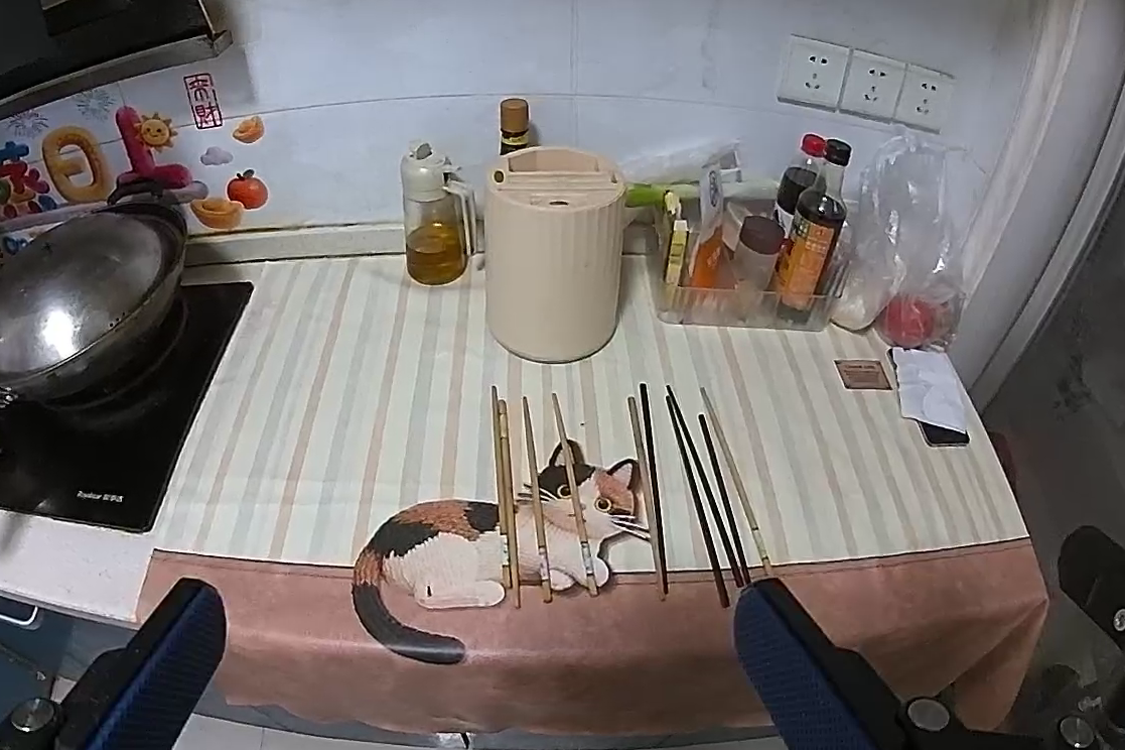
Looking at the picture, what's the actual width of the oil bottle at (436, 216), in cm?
7cm
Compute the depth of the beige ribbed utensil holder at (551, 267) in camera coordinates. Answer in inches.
21in
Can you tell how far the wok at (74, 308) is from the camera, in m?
0.49m
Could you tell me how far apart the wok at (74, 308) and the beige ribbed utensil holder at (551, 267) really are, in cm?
45cm
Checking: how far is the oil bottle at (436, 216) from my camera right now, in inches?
26in
